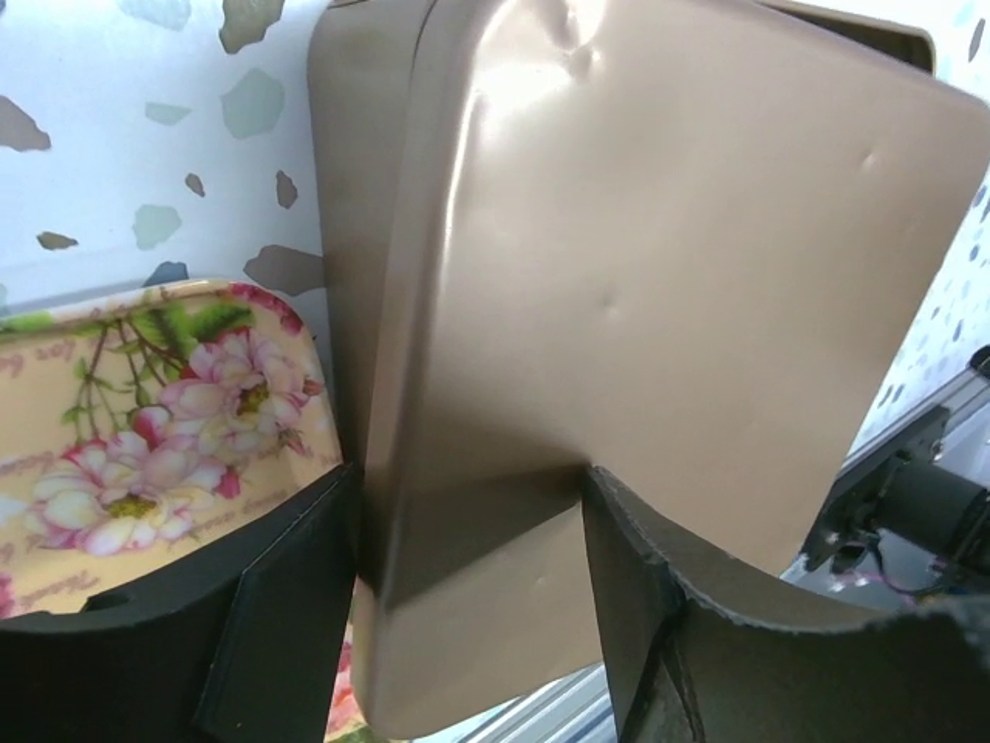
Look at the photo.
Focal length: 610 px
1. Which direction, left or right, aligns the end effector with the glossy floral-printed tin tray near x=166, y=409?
Left!
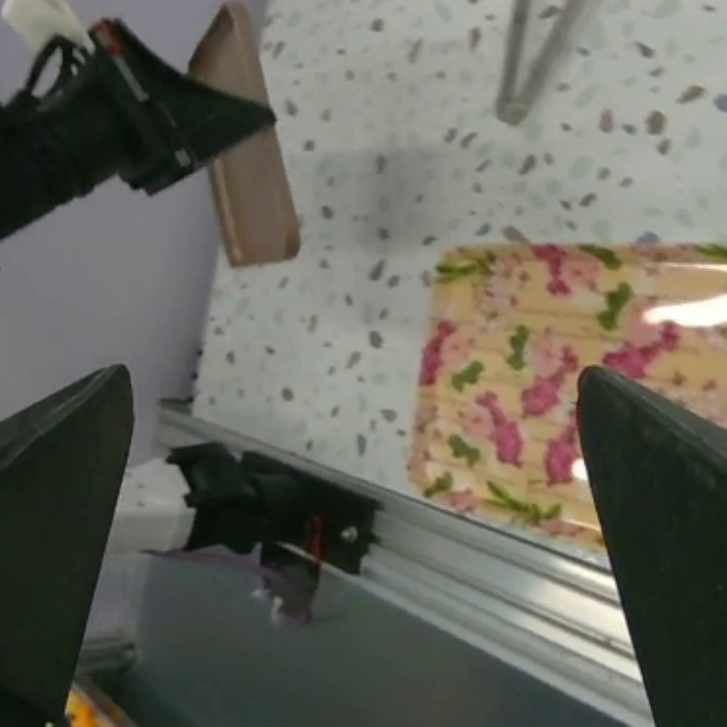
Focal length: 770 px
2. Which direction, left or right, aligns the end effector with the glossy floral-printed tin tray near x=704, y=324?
Right!
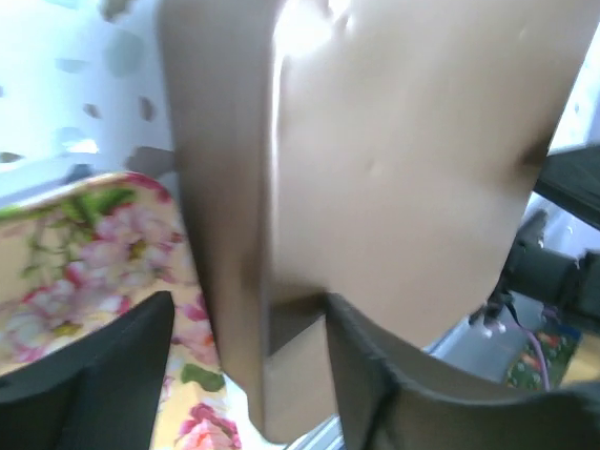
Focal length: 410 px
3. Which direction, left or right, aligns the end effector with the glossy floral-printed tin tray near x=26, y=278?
Left!
